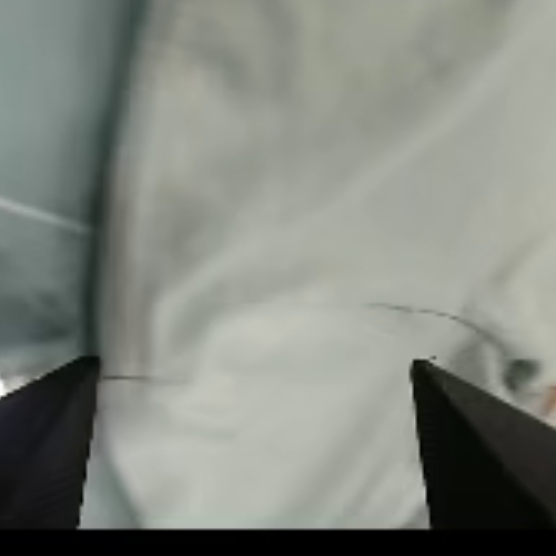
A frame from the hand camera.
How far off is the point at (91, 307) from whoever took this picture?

18.0 cm.

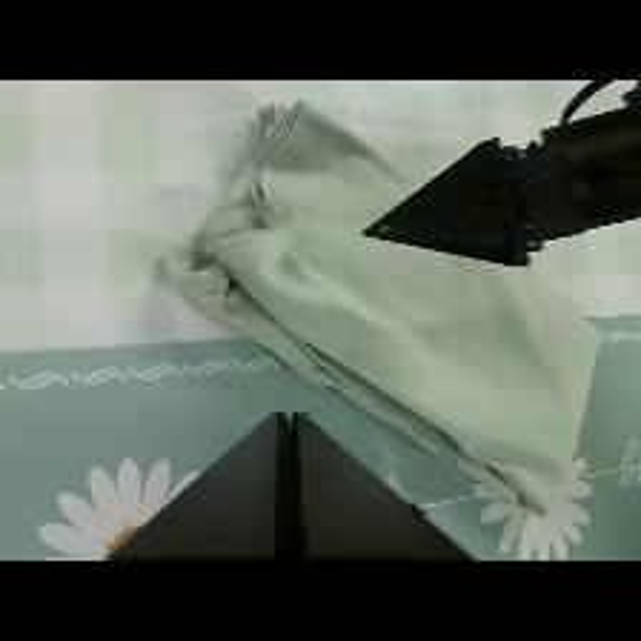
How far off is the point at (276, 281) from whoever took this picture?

48.7 cm.

